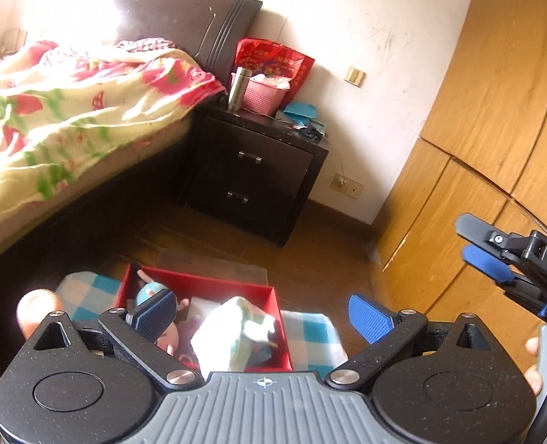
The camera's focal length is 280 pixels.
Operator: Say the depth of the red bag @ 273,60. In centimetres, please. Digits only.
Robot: 117.3
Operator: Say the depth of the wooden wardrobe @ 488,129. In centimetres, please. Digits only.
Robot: 66.8
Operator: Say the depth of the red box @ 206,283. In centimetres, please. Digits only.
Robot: 49.6
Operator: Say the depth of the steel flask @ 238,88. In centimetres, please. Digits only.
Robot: 103.6
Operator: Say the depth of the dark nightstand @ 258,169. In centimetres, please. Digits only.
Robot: 109.0
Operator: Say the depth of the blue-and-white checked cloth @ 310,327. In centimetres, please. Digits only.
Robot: 56.1
